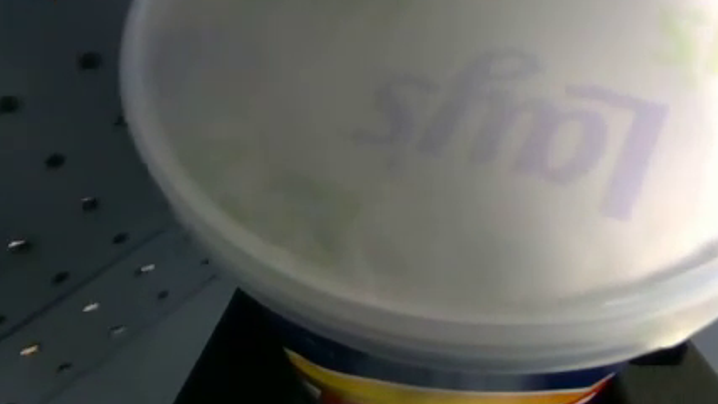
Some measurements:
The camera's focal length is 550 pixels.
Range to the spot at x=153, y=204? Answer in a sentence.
Relative to the camera, the spot at x=153, y=204 sits at a depth of 235 millimetres.
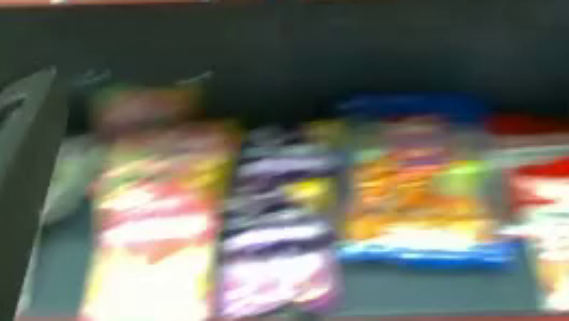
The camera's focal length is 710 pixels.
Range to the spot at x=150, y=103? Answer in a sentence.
Relative to the camera, the spot at x=150, y=103 sits at a depth of 851 millimetres.
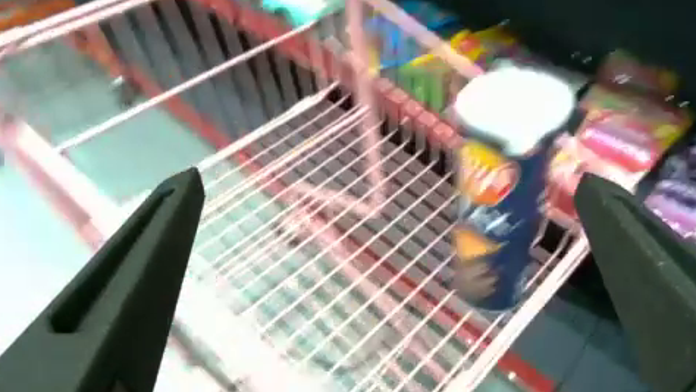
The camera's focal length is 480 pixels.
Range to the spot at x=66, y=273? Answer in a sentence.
Relative to the camera, the spot at x=66, y=273 sits at a depth of 1252 millimetres.
